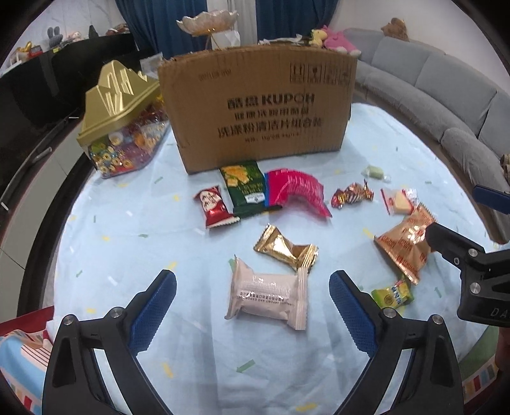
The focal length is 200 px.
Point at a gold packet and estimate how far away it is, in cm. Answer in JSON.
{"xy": [271, 244], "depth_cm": 17.7}
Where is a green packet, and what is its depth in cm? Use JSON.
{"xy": [397, 296], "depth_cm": 12.7}
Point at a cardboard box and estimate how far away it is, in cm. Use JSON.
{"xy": [252, 102], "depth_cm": 19.2}
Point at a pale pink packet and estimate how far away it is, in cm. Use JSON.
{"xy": [273, 296], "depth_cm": 13.2}
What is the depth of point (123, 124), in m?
0.213
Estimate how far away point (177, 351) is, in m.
0.125
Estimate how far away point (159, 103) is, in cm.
31.5
